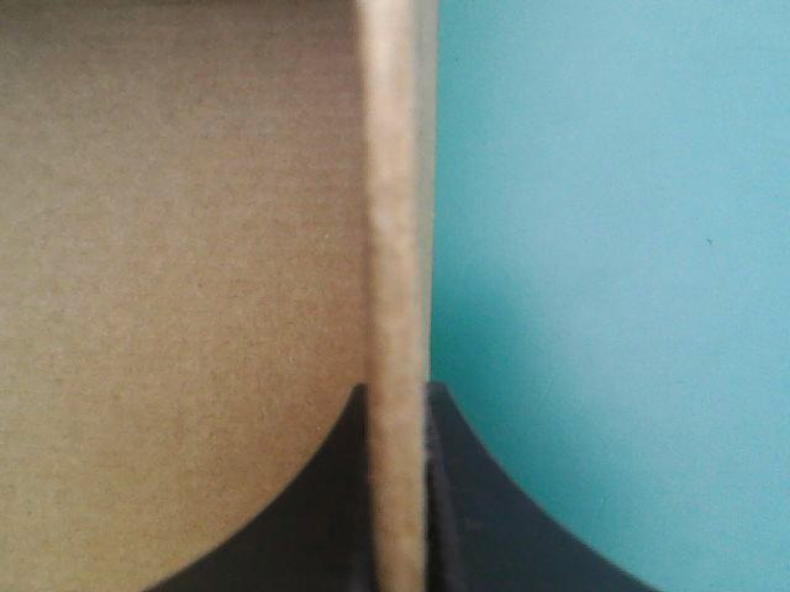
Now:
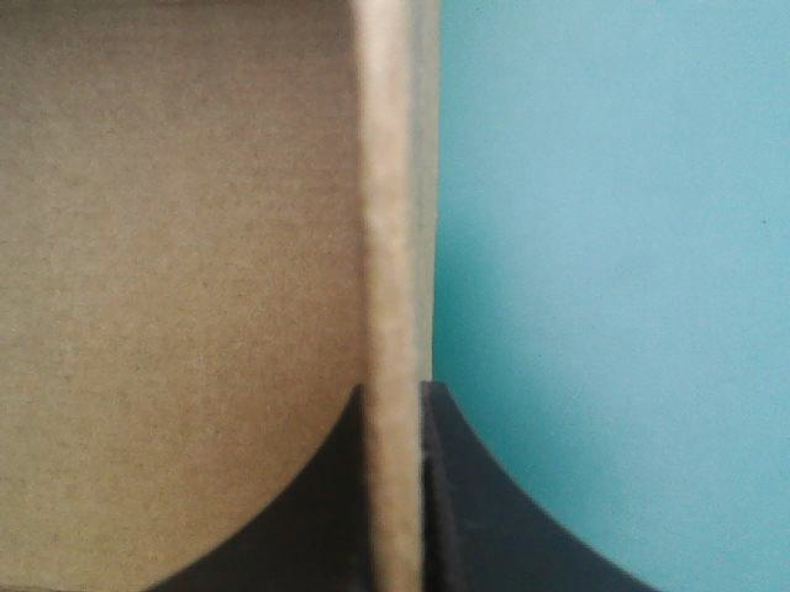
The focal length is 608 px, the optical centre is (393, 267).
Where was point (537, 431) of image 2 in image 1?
[508, 430]
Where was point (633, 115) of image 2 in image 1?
[594, 151]
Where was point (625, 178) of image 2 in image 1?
[586, 206]
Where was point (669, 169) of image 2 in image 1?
[625, 198]
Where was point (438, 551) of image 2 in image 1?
on the gripper
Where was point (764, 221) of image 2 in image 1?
[709, 242]
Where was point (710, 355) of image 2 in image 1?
[661, 362]
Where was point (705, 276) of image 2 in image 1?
[657, 292]
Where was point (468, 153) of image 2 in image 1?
[450, 186]
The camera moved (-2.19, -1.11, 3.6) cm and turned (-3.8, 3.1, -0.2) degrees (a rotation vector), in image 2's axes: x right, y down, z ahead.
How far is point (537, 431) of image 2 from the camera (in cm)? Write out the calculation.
Same point in image 1: (508, 430)
Lens distortion: small
With the camera's turn undone = (508, 430) rotated by (3.8, -3.1, 0.2) degrees = (472, 387)
Disparity in x = 472 - 537 = -65 px
Pixels from centre = 472 - 393 = 79 px
Depth = (focal length * move right - pixels from centre * move ahead) / disparity = (608 * (-2.19) - 79 * 3.6) / (-65) = (-1331.52 - 284.4) / (-65) = -1615.92 / (-65) = 24.9 cm
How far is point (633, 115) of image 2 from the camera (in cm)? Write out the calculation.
Same point in image 1: (594, 151)
Lens distortion: small
With the camera's turn undone = (594, 151) rotated by (3.8, -3.1, 0.2) degrees = (561, 112)
Disparity in x = 561 - 633 = -72 px
Pixels from centre = 561 - 393 = 168 px
Depth = (focal length * move right - pixels from centre * move ahead) / disparity = (608 * (-2.19) - 168 * 3.6) / (-72) = (-1331.52 - 604.8) / (-72) = -1936.32 / (-72) = 26.9 cm
